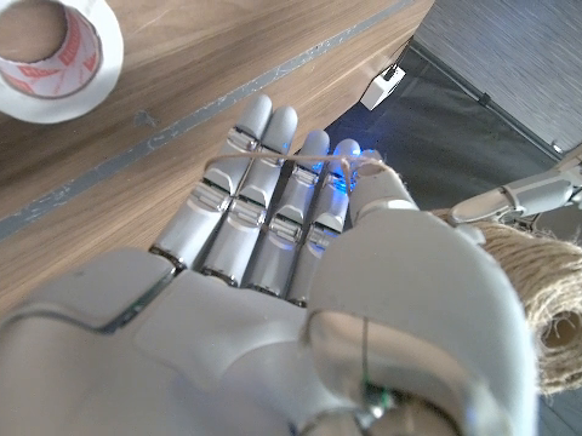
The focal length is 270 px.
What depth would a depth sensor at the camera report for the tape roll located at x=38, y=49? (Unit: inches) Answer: Roughly 5.3 inches.
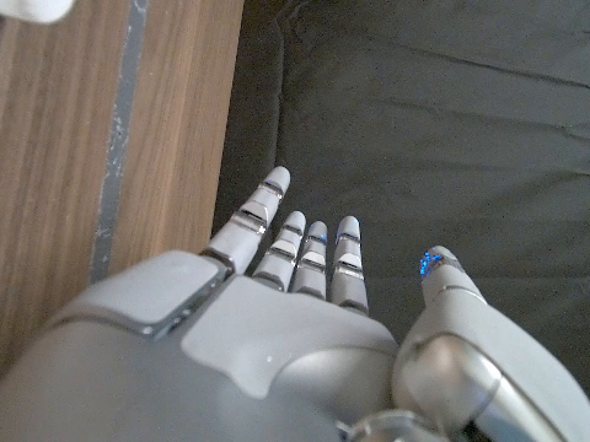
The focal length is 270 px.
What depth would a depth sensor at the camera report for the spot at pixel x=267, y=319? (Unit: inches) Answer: Roughly 2.6 inches.
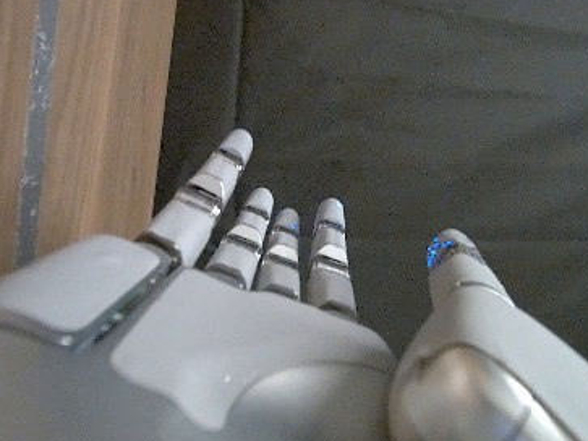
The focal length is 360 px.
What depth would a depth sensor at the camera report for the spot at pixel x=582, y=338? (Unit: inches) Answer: Roughly 22.7 inches.
